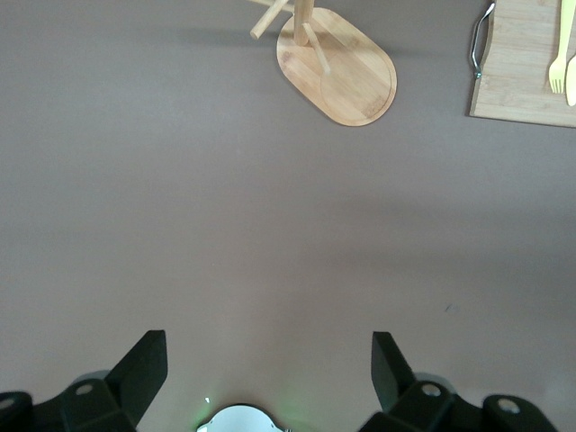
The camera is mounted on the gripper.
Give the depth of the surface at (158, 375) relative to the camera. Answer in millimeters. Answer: 143mm
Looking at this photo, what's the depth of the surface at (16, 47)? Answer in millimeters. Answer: 580mm
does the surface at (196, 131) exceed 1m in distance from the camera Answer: No
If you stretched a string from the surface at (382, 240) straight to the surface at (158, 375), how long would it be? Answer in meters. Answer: 0.56m
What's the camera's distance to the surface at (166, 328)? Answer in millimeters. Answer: 686mm
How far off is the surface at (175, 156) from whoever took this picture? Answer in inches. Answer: 24in
